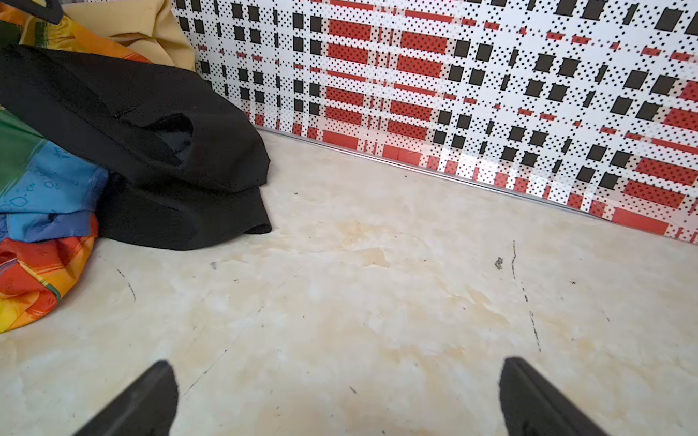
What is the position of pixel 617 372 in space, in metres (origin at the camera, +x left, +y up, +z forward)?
(-0.233, -0.124, 0.321)

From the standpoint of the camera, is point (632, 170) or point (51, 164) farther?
point (632, 170)

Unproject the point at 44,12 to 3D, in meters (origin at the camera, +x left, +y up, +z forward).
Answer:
(0.274, 0.173, 0.287)

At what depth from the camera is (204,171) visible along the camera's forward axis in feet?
1.212

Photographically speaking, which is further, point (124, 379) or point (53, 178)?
point (53, 178)

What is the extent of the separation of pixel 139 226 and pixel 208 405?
8.11 inches

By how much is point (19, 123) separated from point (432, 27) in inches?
19.51

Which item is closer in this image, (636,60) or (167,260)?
(167,260)

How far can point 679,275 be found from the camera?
1.397 ft

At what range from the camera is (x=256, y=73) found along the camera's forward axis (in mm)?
599

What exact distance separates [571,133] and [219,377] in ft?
1.740

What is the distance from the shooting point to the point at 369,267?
380 millimetres

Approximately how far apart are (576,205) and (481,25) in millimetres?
299

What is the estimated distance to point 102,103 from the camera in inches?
14.57

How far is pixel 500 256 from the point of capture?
1.364 feet

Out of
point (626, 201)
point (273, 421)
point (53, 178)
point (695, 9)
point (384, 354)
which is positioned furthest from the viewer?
point (626, 201)

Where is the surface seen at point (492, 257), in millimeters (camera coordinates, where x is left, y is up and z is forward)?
(-166, -41, 412)

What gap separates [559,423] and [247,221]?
14.19 inches

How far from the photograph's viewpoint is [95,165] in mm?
368

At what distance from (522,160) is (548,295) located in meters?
0.242

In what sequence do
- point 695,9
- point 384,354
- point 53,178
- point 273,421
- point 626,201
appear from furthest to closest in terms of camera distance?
1. point 626,201
2. point 695,9
3. point 53,178
4. point 384,354
5. point 273,421

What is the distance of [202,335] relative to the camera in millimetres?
301

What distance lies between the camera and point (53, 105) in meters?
0.326
